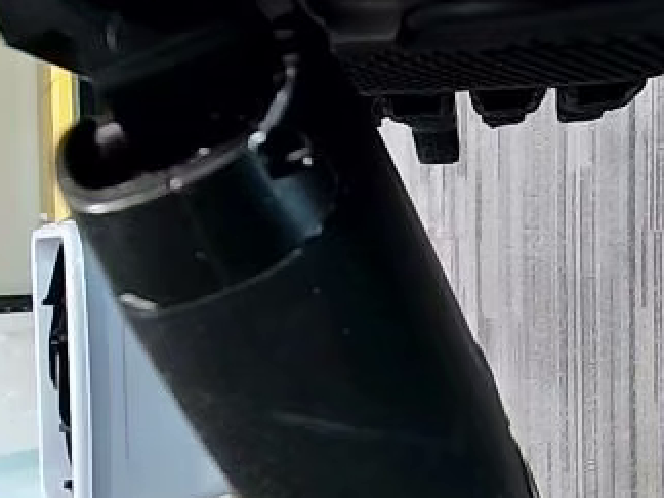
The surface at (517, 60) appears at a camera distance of 0.07 metres.
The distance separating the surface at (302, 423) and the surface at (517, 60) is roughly 0.05 metres.
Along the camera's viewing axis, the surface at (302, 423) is 0.08 metres out.
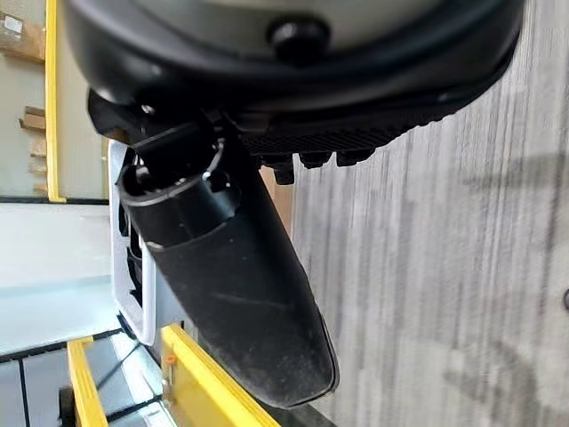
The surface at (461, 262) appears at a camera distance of 0.57 metres.
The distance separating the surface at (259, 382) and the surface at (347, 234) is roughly 0.73 metres.
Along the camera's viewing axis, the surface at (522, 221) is 0.50 metres out.
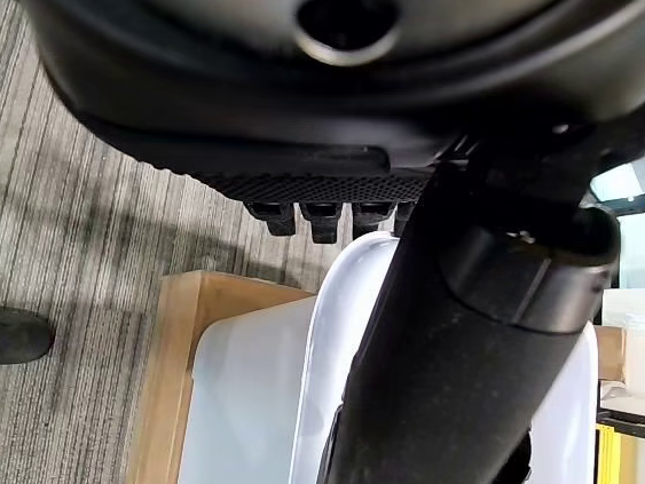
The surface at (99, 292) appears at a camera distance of 0.50 metres.
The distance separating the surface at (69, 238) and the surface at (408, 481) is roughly 0.54 metres.
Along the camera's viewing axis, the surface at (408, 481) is 0.08 metres out.
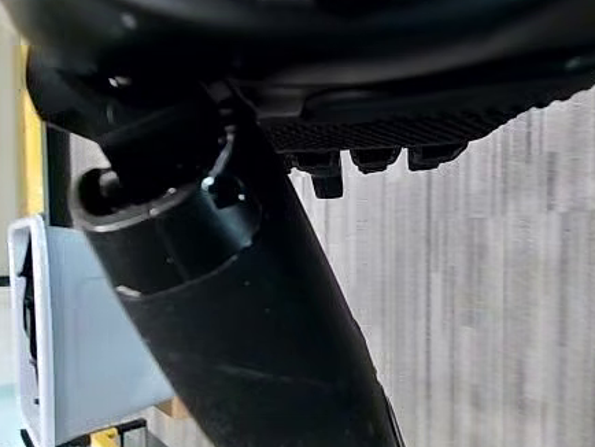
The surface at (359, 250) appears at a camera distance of 0.84 metres.
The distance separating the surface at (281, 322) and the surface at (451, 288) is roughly 0.66 metres.
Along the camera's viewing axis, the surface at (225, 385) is 0.08 metres out.
